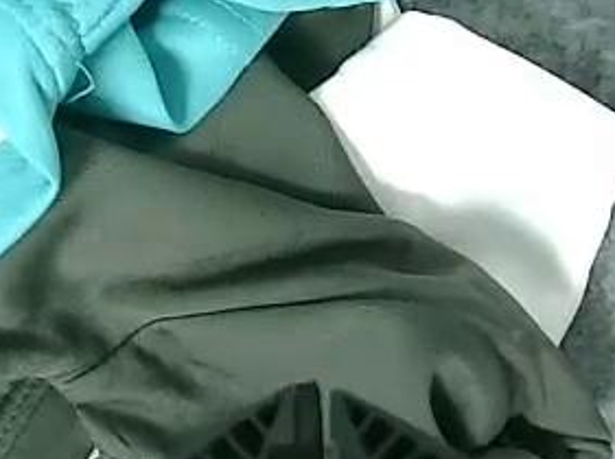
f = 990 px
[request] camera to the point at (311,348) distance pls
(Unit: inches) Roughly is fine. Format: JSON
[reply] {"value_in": 8}
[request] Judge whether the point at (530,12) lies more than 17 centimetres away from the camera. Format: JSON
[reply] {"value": true}
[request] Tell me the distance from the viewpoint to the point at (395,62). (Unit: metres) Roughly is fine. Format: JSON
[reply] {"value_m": 0.23}
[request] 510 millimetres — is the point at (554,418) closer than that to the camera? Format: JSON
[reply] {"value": true}
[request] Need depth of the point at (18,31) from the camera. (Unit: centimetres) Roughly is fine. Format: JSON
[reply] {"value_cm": 19}
